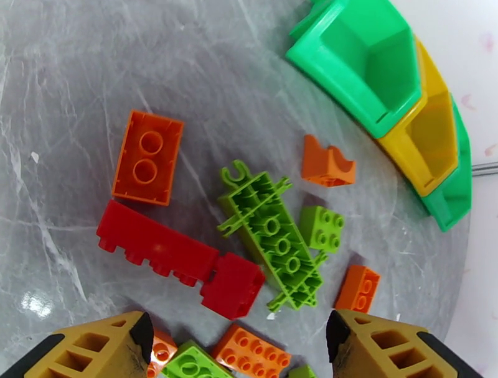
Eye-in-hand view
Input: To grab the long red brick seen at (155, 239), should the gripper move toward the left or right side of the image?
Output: left
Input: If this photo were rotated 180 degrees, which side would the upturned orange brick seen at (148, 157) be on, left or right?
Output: right
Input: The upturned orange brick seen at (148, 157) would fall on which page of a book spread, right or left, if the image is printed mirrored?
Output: right
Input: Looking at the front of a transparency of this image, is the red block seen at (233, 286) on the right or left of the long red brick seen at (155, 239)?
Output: right
